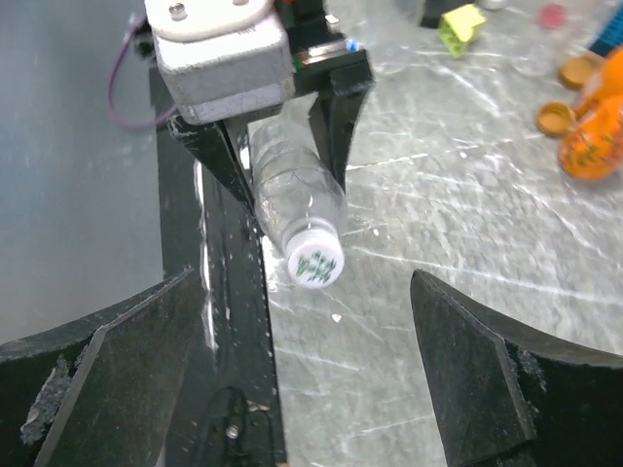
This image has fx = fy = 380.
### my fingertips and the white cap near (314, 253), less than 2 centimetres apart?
no

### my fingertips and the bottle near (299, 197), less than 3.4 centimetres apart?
no

